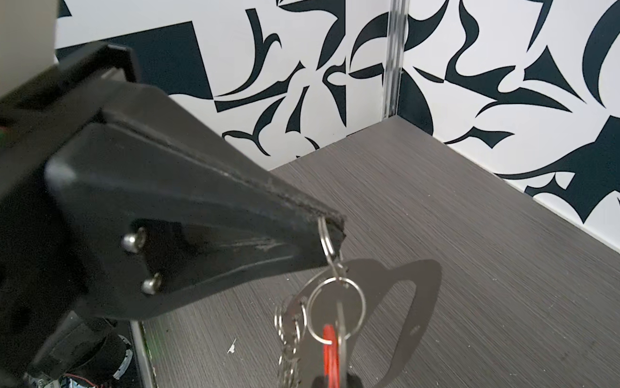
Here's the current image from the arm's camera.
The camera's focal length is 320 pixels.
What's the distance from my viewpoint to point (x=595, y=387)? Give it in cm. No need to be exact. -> roughly 36 cm
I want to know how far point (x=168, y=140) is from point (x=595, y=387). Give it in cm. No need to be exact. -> roughly 54 cm
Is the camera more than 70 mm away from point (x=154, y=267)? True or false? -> true
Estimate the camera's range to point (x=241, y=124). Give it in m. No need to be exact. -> roughly 0.74 m
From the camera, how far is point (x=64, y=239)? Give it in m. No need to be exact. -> roughly 0.09 m
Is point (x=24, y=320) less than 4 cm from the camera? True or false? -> false
